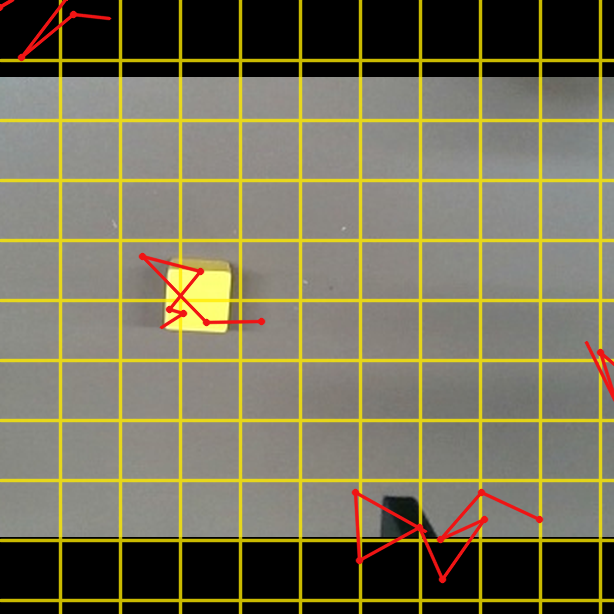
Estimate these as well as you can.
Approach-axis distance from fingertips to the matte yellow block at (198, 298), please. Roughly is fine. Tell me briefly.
369mm forward.
